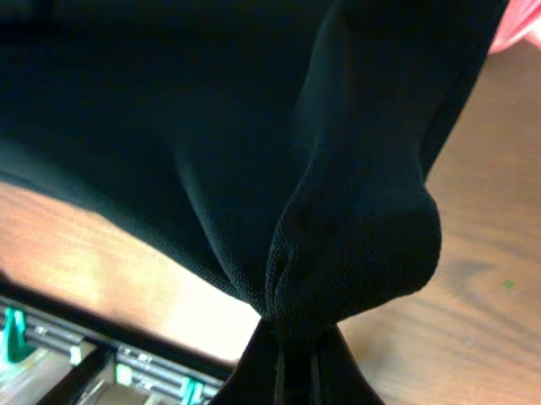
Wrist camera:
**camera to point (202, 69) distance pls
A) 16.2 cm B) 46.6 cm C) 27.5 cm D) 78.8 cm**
C

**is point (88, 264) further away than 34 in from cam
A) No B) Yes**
A

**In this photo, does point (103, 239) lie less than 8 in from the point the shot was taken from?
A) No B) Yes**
A

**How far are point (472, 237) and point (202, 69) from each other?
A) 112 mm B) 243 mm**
B

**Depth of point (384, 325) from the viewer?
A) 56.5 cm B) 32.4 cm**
B

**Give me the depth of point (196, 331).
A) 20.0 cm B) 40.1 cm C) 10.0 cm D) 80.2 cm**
B

